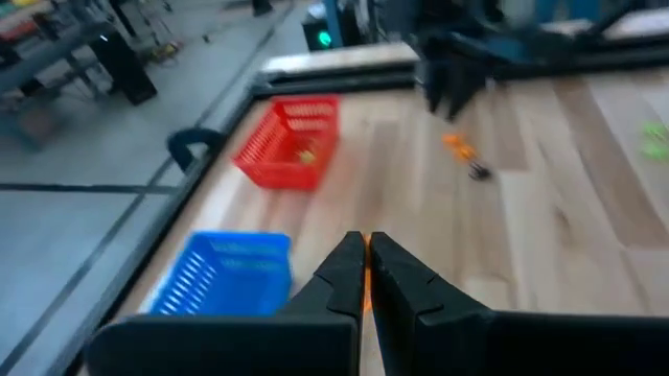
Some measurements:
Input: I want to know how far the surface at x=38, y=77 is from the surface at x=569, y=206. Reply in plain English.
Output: 4298 mm or so.
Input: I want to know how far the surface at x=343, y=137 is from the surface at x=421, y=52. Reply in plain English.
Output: 200 mm or so.
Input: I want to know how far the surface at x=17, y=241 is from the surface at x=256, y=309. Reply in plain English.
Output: 2405 mm or so.
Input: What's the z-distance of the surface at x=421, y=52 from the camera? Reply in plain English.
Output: It's 341 mm away.
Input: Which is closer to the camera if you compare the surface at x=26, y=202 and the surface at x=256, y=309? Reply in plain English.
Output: Closer: the surface at x=256, y=309
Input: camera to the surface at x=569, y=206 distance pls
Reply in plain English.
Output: Around 348 mm.
